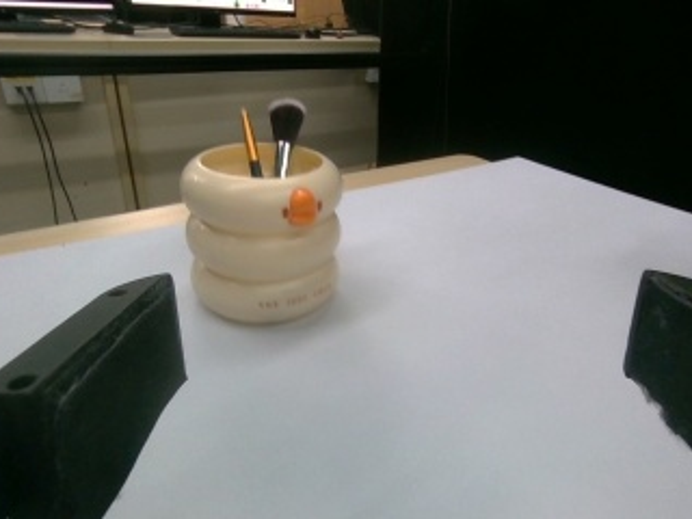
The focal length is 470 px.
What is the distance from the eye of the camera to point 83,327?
0.229 feet

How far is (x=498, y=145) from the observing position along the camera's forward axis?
4.735 feet

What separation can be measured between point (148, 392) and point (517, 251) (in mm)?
395

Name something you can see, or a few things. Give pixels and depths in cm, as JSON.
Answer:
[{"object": "little orange blob", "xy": [303, 206], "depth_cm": 27.0}, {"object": "thin orange-brown stick", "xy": [249, 141], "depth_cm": 32.9}, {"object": "makeup brush", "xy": [282, 130], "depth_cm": 32.3}]

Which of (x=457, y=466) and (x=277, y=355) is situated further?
(x=277, y=355)

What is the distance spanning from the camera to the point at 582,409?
25.6 cm

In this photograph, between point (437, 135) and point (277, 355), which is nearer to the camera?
point (277, 355)

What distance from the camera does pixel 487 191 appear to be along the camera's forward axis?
0.562 metres

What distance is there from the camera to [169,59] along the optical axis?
1.031 m

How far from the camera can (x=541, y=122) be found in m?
1.297

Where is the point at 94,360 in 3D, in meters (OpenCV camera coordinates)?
(-0.035, 0.014, 0.065)

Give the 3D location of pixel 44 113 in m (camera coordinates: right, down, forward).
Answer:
(-0.790, -0.383, 1.238)

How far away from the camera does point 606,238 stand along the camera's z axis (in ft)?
1.498

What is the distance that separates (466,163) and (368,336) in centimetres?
50.1

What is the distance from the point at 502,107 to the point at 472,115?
12.7 centimetres

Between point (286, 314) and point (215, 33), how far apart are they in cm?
155.1

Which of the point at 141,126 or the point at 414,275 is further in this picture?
the point at 141,126

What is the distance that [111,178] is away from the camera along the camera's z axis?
1.410 meters
